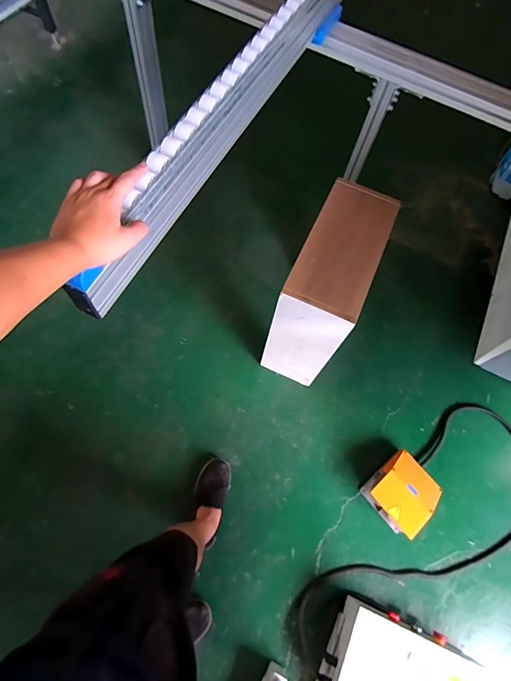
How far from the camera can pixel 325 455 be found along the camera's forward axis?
1.270 m

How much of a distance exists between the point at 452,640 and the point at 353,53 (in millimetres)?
1574

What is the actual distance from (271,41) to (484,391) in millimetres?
1252

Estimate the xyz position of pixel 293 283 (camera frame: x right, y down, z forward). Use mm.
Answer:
(95, -141, 929)

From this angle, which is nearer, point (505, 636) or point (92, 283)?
point (92, 283)

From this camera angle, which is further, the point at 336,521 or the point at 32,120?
the point at 32,120

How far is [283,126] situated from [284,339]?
3.237 feet

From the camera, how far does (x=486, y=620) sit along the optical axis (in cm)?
105.5

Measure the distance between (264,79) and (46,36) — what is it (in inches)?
79.51

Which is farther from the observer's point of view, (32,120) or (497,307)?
(32,120)

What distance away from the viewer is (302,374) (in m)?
1.293

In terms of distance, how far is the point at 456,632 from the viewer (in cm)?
104.7

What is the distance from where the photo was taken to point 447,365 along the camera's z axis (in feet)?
4.563

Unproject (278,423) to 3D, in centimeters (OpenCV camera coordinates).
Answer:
(7.8, 28.5, 130.0)

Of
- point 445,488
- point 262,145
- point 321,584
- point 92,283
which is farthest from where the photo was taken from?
point 262,145

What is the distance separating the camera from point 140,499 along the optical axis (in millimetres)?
1179

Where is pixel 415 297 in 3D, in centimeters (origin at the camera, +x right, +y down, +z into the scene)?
(65.4, -17.6, 153.3)

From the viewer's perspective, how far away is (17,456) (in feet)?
3.966

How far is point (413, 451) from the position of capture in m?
1.268

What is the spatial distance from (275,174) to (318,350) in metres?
0.937

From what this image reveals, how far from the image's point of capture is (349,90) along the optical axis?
1466 millimetres

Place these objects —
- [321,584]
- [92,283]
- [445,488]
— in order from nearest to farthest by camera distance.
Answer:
[92,283] < [321,584] < [445,488]

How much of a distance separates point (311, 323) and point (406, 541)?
2.468 ft
